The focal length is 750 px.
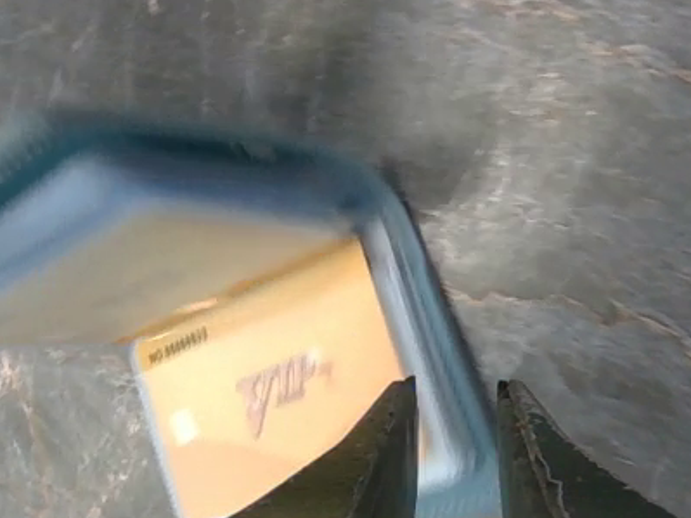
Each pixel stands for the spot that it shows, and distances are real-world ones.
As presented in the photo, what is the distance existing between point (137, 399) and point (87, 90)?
0.092 m

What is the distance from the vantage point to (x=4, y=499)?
0.949ft

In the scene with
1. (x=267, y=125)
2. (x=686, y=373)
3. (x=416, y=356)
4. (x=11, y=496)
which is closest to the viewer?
(x=686, y=373)

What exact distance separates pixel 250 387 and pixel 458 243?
74 mm

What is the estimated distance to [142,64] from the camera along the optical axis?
0.220 meters

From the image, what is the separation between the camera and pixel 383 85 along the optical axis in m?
0.175

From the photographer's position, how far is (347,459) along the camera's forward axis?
0.325 ft

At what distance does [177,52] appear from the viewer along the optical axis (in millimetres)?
212

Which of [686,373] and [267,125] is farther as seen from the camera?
[267,125]

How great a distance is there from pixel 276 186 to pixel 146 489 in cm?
12.9

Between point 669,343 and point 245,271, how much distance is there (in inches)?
3.86

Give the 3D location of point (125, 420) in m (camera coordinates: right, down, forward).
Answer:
(-0.067, 0.051, 0.244)

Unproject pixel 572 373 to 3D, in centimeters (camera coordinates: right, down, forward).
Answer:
(4.9, 2.5, 15.5)

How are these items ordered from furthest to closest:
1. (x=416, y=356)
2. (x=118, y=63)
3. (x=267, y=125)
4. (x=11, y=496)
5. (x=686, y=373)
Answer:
(x=11, y=496) > (x=118, y=63) > (x=267, y=125) > (x=416, y=356) > (x=686, y=373)

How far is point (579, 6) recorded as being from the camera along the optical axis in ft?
0.481

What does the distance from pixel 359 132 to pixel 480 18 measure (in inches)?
1.54

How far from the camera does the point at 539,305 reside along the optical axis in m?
0.158

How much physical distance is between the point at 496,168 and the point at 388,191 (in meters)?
0.028

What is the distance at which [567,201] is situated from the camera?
152 mm

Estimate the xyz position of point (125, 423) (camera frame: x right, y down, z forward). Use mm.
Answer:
(-67, 52, 244)

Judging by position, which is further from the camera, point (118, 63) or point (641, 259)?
point (118, 63)

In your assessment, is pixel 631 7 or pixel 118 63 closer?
pixel 631 7

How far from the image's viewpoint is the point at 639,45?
5.52 inches
